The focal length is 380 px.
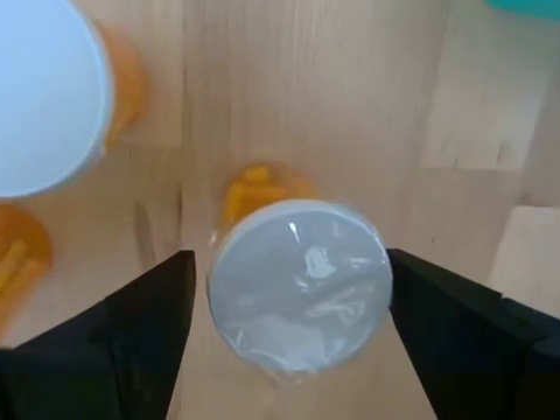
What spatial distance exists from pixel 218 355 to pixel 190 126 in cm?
10.4

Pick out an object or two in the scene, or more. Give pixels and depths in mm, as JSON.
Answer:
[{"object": "orange bottle", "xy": [298, 286], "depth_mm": 92}]

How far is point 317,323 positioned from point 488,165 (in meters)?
0.116

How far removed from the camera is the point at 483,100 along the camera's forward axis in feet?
0.512

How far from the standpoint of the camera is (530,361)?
60 millimetres

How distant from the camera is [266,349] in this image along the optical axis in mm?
93

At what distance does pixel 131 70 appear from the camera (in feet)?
0.402

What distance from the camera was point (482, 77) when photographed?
0.153 metres

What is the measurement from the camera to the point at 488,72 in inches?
6.02

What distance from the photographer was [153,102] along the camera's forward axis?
5.31 inches

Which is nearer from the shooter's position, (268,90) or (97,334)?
(97,334)

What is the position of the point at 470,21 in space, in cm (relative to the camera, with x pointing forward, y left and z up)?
(14.6, -7.1, 7.1)

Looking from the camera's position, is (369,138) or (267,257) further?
(369,138)

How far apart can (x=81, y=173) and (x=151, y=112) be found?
0.067m

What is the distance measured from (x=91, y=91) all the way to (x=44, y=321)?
5.01 inches

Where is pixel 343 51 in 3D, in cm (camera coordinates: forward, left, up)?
(14.1, -2.3, 5.9)

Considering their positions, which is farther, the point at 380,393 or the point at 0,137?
the point at 380,393

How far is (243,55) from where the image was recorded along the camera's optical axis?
0.444ft
